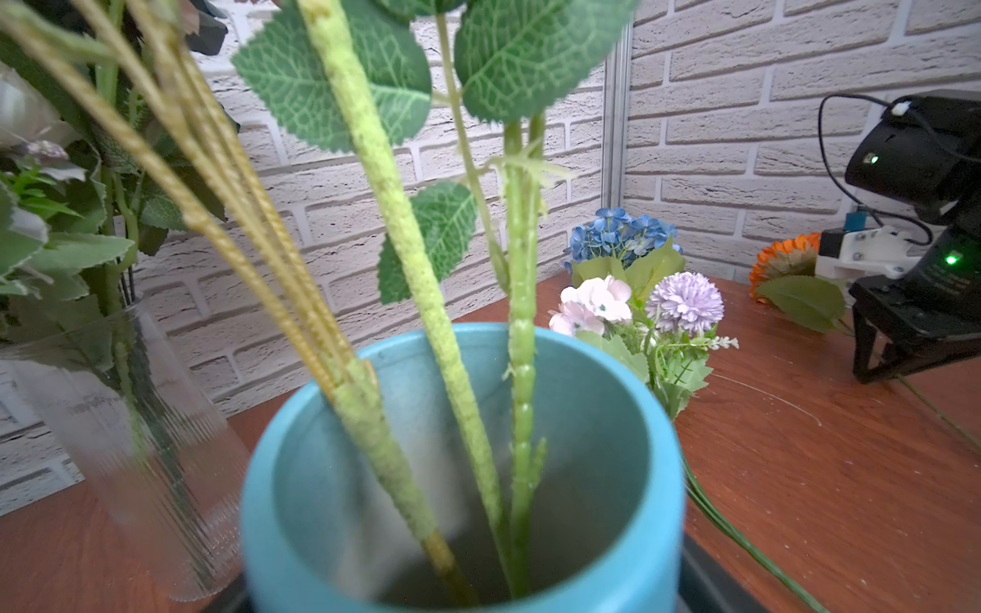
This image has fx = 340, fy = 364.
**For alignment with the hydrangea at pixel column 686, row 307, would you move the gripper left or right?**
right

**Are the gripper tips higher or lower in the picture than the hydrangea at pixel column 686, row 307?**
lower

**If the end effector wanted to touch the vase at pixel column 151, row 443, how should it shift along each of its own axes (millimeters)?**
213 millimeters to the left, 79 millimeters down and 100 millimeters forward

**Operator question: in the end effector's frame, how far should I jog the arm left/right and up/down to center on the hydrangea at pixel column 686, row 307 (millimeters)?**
201 millimeters to the right and 58 millimeters down

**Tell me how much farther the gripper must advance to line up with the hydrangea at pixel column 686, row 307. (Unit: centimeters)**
24.4 centimeters

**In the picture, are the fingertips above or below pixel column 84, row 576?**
above

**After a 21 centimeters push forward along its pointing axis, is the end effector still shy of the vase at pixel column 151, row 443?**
no

